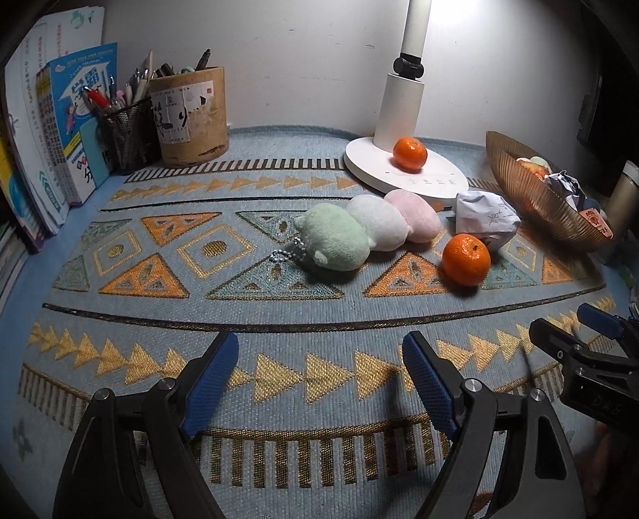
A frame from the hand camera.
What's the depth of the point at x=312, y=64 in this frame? I'd say 260 mm.
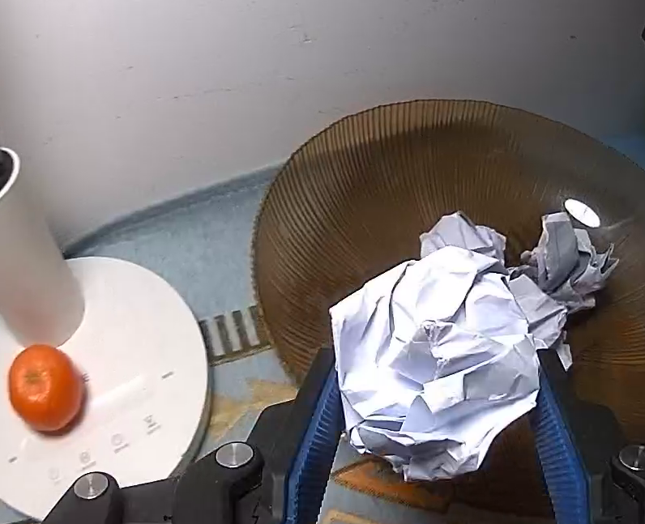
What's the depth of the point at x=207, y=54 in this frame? I'd say 251 mm.
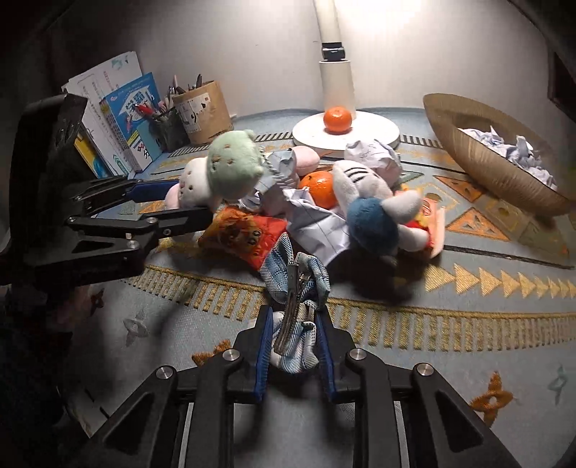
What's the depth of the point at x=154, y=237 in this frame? I'd say 117 mm.
